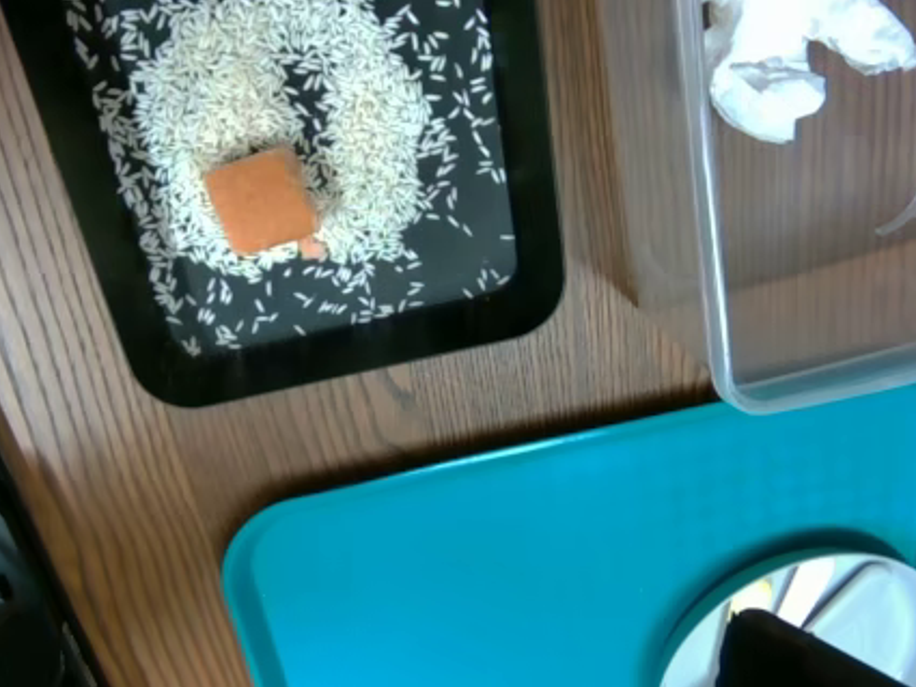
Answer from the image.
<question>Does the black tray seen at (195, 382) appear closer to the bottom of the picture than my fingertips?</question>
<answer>no</answer>
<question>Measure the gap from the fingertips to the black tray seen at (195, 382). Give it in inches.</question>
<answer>9.8 inches</answer>
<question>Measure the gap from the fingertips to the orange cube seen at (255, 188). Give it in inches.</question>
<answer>8.8 inches</answer>
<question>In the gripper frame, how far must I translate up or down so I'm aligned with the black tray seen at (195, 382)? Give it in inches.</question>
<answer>down 2.7 inches</answer>
